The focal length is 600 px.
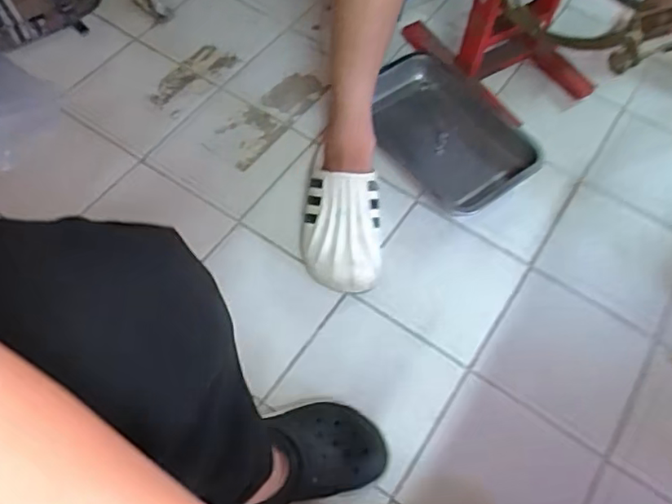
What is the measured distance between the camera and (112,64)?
1.026 m

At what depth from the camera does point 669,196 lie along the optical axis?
0.919 meters

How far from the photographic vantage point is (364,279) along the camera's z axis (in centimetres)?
81.2

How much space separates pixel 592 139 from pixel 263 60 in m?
0.571

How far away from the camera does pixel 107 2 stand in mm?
1080

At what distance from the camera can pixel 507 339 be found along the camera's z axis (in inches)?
32.38

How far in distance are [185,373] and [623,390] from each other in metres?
0.656

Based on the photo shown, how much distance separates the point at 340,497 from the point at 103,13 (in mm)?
904

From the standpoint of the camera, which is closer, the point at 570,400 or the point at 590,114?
the point at 570,400

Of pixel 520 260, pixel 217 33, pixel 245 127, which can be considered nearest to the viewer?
pixel 520 260

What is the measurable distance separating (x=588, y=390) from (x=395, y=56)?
0.612 meters

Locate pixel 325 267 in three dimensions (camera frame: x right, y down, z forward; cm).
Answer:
(-1.4, 2.0, 81.6)

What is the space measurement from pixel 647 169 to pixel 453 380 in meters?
0.468

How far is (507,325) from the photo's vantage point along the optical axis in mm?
833

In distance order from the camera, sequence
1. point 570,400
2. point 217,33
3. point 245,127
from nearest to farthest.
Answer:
1. point 570,400
2. point 245,127
3. point 217,33

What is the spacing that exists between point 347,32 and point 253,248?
33.1cm

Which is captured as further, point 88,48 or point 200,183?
point 88,48

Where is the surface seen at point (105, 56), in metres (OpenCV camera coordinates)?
(-0.399, -0.338, 1.041)

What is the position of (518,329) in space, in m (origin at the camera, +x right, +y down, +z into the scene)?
(0.252, 0.106, 0.830)

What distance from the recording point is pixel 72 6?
1.020 metres

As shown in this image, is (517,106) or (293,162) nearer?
(293,162)

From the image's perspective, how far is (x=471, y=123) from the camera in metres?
0.983

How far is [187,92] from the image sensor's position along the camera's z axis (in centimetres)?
100.9
